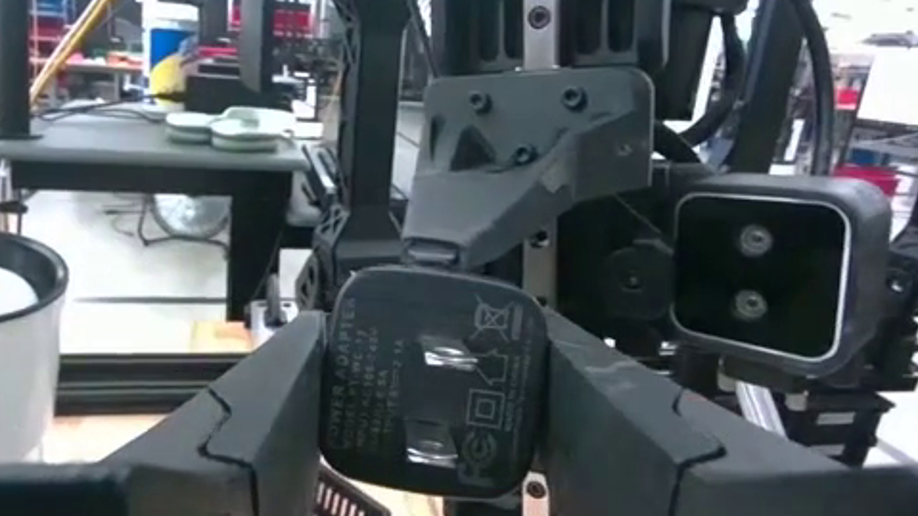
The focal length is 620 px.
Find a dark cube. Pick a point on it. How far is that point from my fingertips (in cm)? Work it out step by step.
Where the fingertips would meet: at (425, 338), depth ~ 11.0 cm
Dark cube: at (437, 386), depth ~ 9.4 cm
Forward = object depth - fingertip depth = 9.4 - 11.0 = -1.6 cm
Right of the fingertips ~ 0.0 cm
Down from the fingertips ~ 0.5 cm
Total distance = sqrt(forward**2 + right**2 + down**2) = sqrt((-1.6)**2 + 0.0**2 + 0.5**2) = 1.7 cm
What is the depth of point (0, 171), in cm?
82.8
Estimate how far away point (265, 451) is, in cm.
6.5
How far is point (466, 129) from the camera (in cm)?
16.5
